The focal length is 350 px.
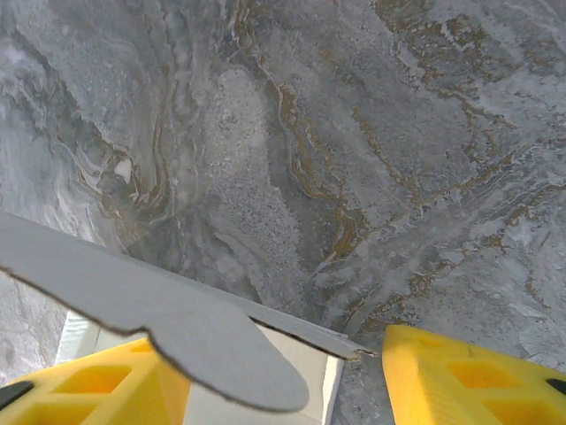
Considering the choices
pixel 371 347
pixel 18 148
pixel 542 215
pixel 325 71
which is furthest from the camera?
pixel 18 148

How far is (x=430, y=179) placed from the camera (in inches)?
7.88

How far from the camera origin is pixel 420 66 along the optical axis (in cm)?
20.9

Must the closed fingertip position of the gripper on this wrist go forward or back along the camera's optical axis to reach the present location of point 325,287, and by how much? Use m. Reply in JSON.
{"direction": "forward", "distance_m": 0.123}

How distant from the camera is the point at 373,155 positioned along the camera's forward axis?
0.214 meters

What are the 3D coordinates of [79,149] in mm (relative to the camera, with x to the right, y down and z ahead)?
(-191, -59, 319)

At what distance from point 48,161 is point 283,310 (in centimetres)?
27.9

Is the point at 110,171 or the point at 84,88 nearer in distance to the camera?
the point at 110,171

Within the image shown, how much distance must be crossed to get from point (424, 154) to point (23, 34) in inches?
17.13

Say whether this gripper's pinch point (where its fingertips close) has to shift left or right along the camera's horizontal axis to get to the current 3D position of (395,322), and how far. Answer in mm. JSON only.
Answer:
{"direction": "right", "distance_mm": 63}

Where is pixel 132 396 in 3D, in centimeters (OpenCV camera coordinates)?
(-2.7, 3.3, 6.1)

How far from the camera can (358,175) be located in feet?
0.710

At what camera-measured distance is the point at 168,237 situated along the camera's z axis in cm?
26.8

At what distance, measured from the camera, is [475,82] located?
0.196m

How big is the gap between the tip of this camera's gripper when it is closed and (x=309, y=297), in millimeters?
129

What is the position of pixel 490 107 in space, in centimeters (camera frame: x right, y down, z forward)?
(11.6, -5.9, 19.2)

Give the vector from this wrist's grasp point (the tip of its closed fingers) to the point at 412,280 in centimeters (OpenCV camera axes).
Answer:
(7.3, 0.3, 10.4)

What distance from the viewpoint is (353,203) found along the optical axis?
0.708ft

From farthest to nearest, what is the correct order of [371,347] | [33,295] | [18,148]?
[18,148], [33,295], [371,347]

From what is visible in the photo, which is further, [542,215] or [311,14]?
[311,14]

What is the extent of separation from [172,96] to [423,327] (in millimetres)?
250

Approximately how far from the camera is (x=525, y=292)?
0.578 ft

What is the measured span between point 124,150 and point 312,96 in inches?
6.73

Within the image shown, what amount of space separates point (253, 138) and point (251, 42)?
0.075 meters

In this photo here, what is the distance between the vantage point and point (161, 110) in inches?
11.24

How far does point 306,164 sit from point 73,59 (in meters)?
0.273

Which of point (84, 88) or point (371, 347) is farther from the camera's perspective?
point (84, 88)
